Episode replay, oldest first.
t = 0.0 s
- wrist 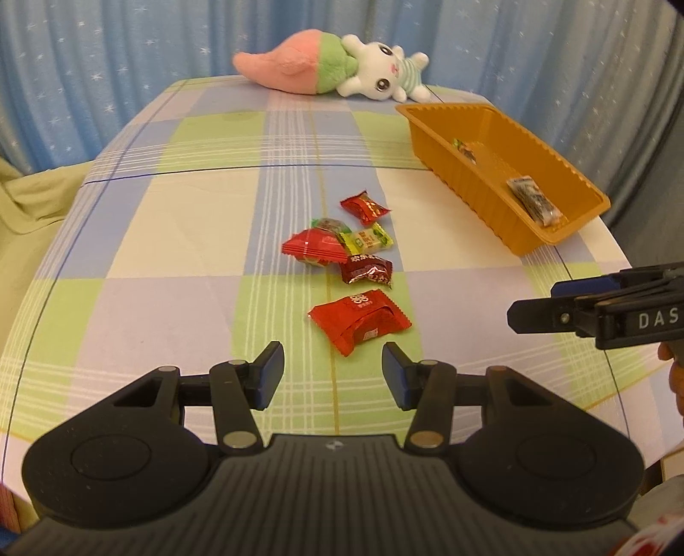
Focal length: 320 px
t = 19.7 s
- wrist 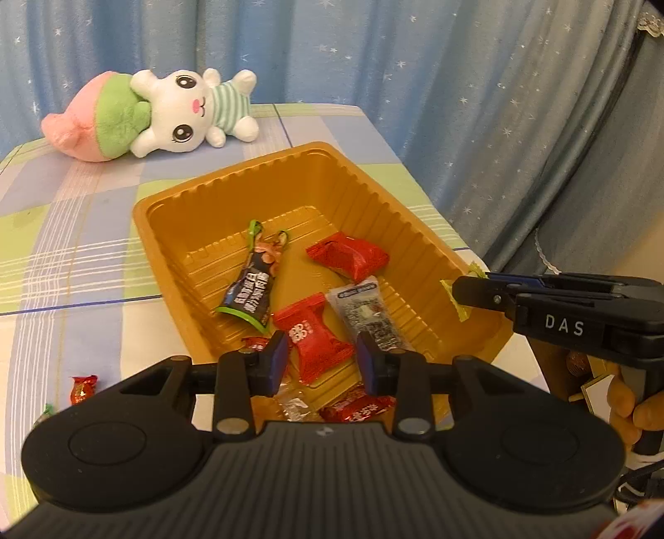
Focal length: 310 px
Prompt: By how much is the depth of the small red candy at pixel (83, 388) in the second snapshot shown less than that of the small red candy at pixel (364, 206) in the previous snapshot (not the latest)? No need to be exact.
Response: 15 centimeters

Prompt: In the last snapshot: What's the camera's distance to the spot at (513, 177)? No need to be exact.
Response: approx. 96 centimeters

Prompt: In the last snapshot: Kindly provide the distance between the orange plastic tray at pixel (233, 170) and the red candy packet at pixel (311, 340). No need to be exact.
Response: approx. 17 centimeters

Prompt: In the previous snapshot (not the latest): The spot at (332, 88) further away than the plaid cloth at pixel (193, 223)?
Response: yep

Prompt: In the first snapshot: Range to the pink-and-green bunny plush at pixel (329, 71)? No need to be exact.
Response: approx. 48 centimeters

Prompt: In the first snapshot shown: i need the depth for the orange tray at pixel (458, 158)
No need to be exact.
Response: approx. 32 centimeters

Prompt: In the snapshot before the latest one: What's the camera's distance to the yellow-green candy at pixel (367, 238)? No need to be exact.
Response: approx. 30 centimeters

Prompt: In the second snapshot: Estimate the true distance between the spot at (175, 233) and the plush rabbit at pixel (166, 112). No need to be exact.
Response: approx. 20 centimeters

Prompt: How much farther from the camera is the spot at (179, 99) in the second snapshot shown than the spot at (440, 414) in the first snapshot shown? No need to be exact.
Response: 27 centimeters

